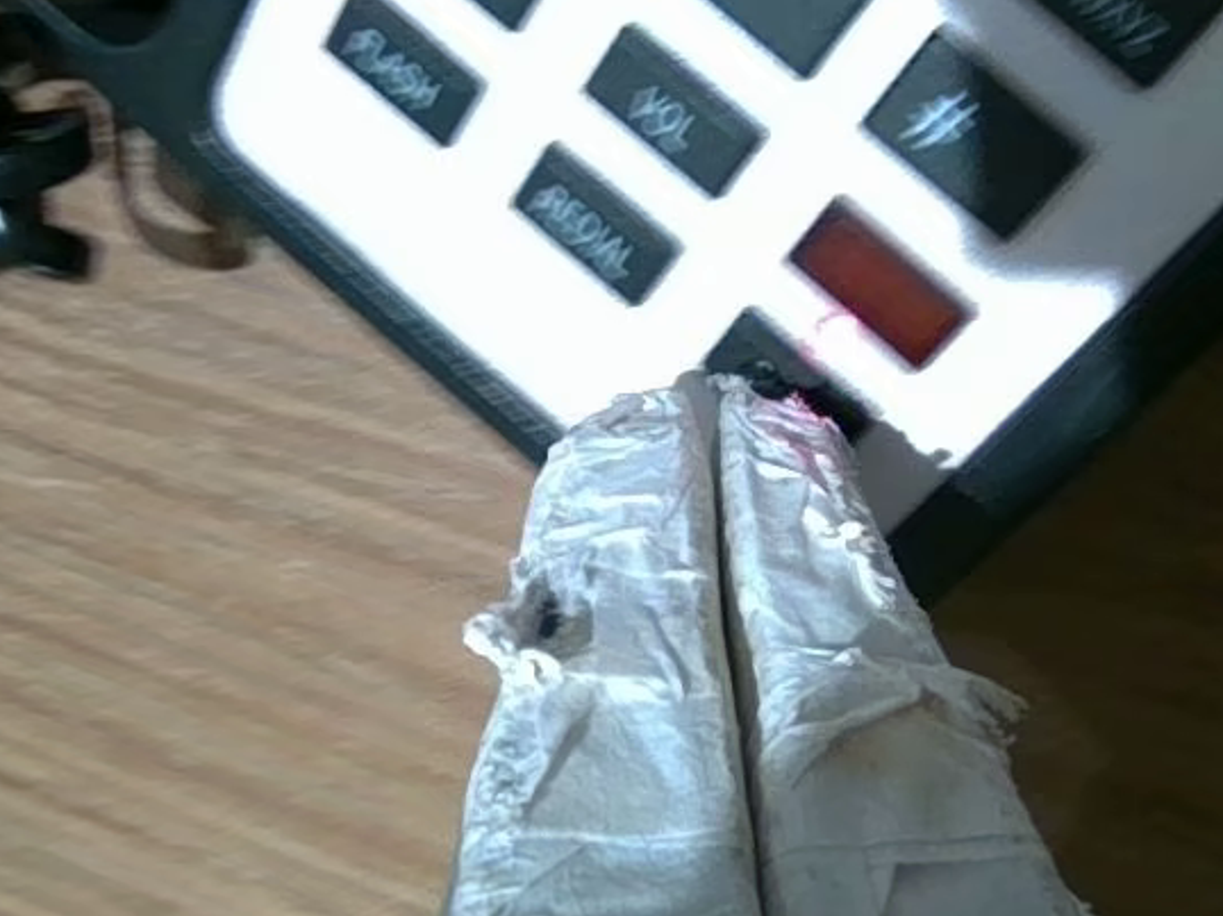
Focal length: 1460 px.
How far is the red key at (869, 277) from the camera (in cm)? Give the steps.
True size ≈ 1.4 cm
Endpoints: (812, 228), (946, 344)
Apparent size = √((946 - 812)² + (344 - 228)²) = 177 px
Distance = focal length · true size / apparent size = 1460 · 1.4 / 177 = 11.5 cm
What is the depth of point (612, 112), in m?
0.117
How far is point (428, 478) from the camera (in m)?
0.170
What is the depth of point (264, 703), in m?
0.190
